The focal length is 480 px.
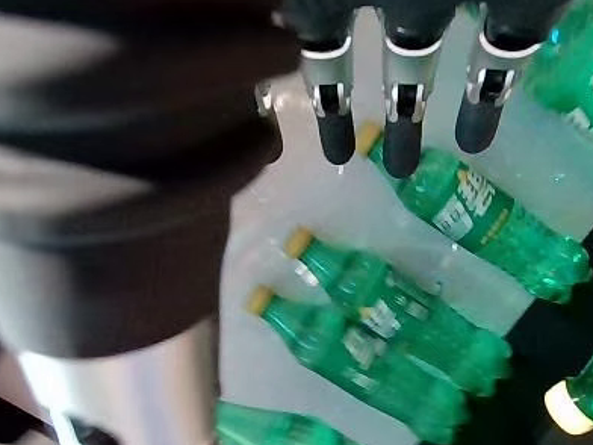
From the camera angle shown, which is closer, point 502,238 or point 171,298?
point 171,298

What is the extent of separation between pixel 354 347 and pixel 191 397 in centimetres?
33.9

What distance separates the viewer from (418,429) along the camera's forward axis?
1.253ft

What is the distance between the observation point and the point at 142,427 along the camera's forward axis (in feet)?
0.229

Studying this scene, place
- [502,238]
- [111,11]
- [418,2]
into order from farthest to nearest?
[502,238]
[418,2]
[111,11]

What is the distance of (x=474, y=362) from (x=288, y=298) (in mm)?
176

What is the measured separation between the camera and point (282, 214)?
0.452m

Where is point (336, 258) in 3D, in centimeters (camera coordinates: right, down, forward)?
(3.6, 3.2, 41.7)

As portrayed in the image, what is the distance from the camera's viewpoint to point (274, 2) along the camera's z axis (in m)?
0.057

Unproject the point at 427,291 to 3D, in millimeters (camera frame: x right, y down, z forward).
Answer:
(117, 61, 415)

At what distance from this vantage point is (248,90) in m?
0.058

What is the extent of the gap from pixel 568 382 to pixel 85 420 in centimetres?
26.2

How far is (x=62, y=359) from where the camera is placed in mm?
64

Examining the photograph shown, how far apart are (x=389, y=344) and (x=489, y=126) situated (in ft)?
0.878

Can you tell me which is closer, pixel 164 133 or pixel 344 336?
pixel 164 133

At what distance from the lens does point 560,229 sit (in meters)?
0.421

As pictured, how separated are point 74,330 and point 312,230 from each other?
0.383m

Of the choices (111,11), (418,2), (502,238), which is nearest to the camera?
(111,11)

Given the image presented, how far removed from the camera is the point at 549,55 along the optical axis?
0.264 metres

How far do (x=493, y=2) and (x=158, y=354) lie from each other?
0.076 metres

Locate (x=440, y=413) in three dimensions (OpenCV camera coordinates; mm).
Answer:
(120, 159, 377)

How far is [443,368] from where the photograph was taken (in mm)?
386

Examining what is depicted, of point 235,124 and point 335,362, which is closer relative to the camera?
point 235,124
